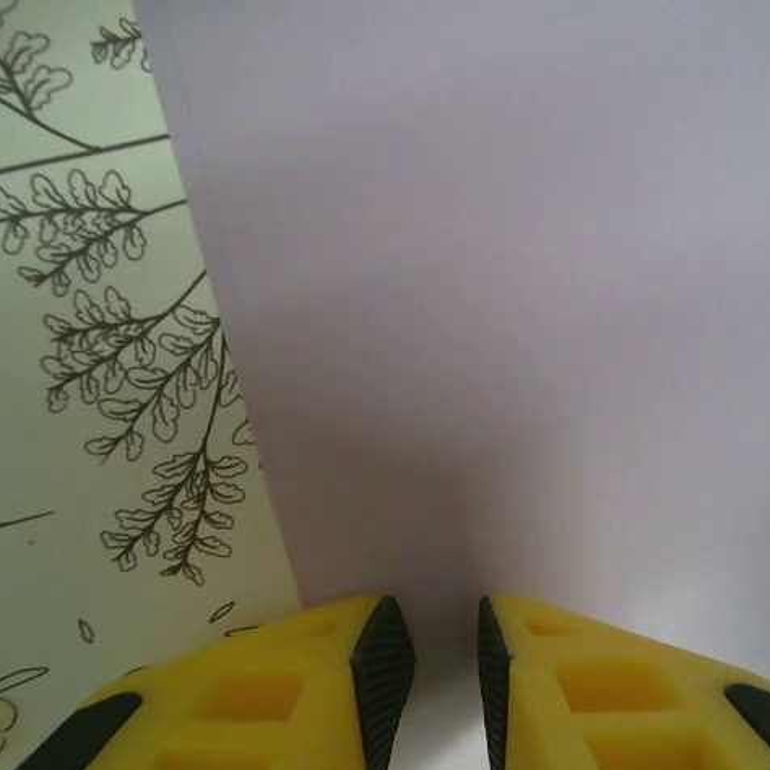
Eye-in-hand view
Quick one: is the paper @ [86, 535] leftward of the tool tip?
yes

